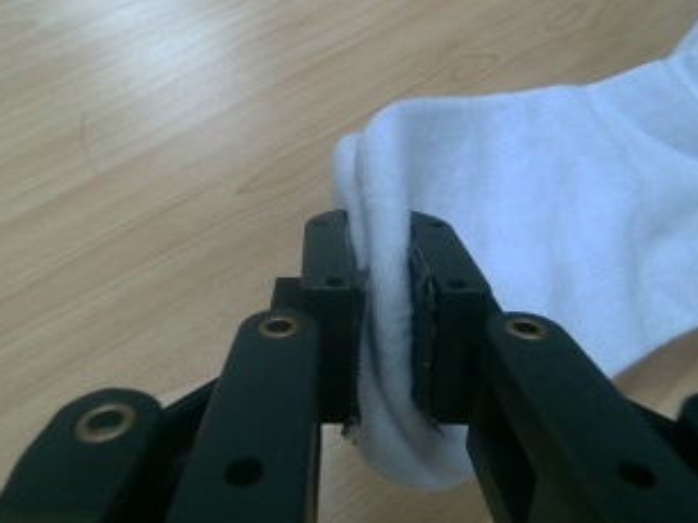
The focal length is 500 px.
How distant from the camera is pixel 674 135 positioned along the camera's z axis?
0.160 metres

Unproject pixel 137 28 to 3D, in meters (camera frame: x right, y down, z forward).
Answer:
(-0.116, -0.127, 0.267)

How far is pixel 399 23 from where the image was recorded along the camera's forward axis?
27.2cm

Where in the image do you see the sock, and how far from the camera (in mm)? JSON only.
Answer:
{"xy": [590, 210], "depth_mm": 135}

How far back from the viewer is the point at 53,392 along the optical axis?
0.568ft

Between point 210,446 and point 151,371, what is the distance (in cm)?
13.7

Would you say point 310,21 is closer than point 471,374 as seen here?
No

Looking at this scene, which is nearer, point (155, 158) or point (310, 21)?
point (155, 158)

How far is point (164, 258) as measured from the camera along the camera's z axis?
0.656ft

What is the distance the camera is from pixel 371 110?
241 mm

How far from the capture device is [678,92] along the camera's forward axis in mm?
168

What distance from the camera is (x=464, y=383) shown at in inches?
3.31

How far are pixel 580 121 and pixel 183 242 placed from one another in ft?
0.502

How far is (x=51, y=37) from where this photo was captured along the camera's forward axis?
0.862ft

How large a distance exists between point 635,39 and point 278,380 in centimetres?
29.6

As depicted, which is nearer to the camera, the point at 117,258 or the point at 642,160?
the point at 642,160

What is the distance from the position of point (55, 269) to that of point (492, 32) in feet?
0.805

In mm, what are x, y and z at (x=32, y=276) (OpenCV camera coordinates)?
(-127, 6, 195)
